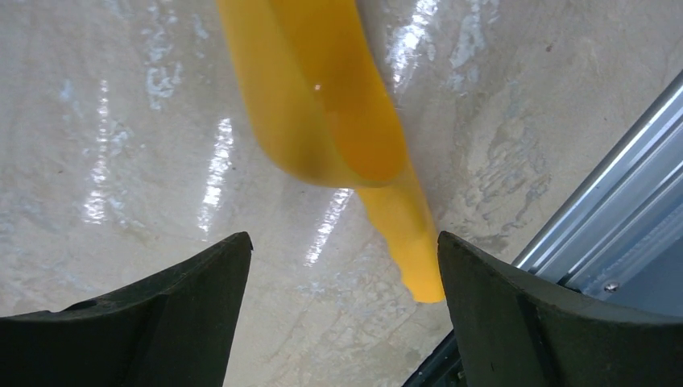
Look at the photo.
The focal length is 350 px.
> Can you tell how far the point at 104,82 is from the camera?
14.2cm
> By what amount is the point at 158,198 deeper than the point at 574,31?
2.7cm
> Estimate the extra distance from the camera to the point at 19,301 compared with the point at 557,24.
6.1cm
